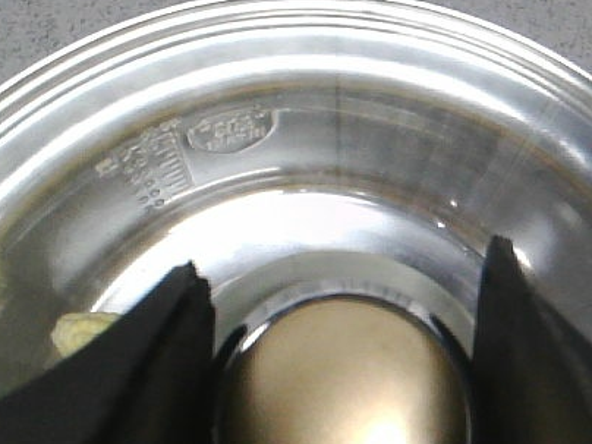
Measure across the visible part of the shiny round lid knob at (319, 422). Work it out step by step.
True size ≈ 3.8 cm
Opposite edges: (213, 440), (471, 398)
Size in pixels = √((471 - 213)² + (440 - 398)²) = 261 px
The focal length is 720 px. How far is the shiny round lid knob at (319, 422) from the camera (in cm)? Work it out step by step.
Distance = focal length × true size / size in pixels = 720 × 3.8 / 261 = 10.5 cm
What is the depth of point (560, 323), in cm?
9.8
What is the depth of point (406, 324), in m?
0.108
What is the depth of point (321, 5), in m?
0.205
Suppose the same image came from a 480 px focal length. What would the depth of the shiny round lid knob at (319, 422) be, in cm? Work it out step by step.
Distance = focal length × true size / size in pixels = 480 × 3.8 / 261 = 7.0 cm
